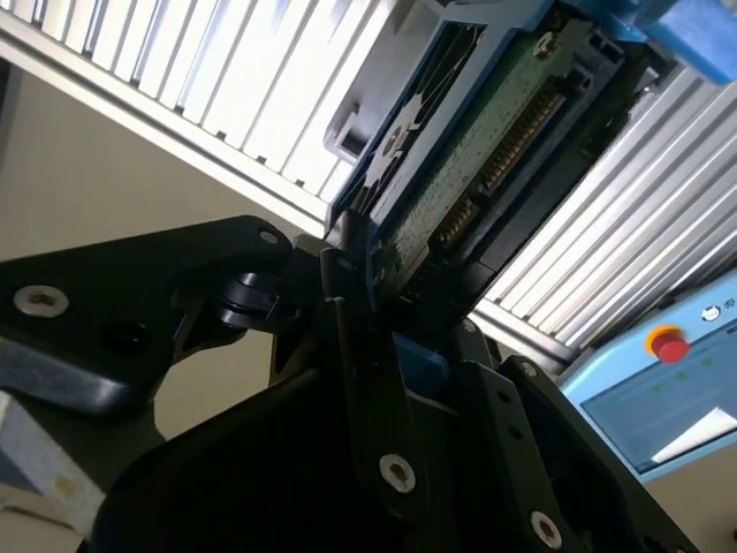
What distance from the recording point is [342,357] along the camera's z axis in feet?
0.278

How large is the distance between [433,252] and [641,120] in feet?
1.207

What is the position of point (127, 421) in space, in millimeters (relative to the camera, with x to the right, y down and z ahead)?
(-35, 22, 67)

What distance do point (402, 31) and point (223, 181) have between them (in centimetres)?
20.4

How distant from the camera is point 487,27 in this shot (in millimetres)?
130

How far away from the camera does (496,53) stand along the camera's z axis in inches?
4.59

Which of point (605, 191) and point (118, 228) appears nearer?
point (605, 191)

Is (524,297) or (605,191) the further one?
(524,297)

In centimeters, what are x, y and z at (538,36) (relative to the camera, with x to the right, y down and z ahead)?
(4.0, -5.6, 10.6)

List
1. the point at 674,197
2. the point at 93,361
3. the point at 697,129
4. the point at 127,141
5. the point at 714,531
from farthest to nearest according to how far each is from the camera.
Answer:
the point at 714,531, the point at 127,141, the point at 674,197, the point at 697,129, the point at 93,361

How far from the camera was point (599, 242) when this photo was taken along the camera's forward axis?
44.1 cm

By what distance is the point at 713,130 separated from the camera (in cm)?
38.5

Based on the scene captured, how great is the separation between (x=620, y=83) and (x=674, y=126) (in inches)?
14.55

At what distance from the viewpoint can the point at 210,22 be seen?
362mm

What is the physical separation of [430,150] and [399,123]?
0.056 meters

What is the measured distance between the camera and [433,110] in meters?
0.149

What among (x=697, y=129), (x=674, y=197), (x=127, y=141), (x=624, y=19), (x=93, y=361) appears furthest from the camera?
(x=127, y=141)

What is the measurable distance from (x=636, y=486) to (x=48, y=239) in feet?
5.465

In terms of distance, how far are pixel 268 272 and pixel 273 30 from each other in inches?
12.85

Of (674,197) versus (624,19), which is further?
(674,197)

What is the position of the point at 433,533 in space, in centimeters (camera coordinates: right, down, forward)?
(1.0, 3.9, 6.7)

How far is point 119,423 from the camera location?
66 millimetres

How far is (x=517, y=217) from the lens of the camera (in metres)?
0.107
